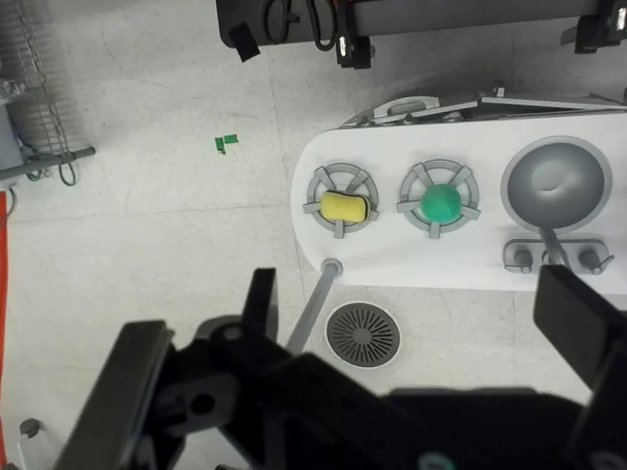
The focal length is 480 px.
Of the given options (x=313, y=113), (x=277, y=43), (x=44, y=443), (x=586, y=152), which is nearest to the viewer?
(x=277, y=43)

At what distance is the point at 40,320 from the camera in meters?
1.894

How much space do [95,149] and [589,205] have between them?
1.403m

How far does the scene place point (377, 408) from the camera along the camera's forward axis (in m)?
0.085

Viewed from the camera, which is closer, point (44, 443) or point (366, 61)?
point (366, 61)

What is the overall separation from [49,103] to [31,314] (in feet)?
2.813

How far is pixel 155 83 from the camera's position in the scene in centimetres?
141.5

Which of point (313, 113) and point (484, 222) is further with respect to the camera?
point (313, 113)

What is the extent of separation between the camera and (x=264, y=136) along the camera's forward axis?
4.550 feet

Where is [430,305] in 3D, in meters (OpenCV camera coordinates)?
(0.349, 0.211, 1.418)

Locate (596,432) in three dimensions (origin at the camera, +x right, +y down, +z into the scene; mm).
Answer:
(45, 31, 75)

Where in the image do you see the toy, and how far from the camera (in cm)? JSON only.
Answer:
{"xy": [442, 204], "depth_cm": 79.5}

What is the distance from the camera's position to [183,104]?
1.416m

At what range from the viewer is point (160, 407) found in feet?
0.301

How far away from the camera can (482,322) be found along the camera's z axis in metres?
1.392

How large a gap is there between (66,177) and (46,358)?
2.667ft

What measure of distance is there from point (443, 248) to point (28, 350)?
1.836 metres

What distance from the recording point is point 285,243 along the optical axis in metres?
1.486
